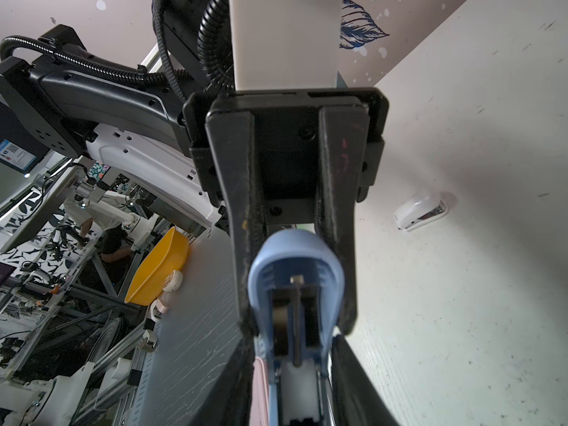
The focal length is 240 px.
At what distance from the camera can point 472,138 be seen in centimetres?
32.4

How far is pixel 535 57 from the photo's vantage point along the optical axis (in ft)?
1.056

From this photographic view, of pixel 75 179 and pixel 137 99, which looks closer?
pixel 137 99

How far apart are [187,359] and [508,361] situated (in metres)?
0.512

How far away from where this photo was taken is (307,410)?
88 mm

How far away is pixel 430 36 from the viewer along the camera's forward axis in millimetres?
516

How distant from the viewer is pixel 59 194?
2.279 feet

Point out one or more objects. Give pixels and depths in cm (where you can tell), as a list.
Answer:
- white stapler (421, 212): 29.4 cm
- light blue stapler (295, 258)

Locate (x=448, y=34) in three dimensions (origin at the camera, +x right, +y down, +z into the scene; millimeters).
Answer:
(340, -346, 477)

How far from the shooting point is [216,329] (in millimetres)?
480

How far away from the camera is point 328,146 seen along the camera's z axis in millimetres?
91

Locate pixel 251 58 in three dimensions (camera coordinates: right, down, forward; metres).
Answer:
(-0.014, -0.063, 0.103)

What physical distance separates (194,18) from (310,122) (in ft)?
0.358

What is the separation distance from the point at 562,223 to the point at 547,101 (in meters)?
0.164

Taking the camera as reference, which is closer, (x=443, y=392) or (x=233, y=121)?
(x=233, y=121)

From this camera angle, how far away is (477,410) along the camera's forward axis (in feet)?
0.645

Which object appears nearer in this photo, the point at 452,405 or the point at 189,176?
the point at 452,405

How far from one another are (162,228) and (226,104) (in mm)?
1237
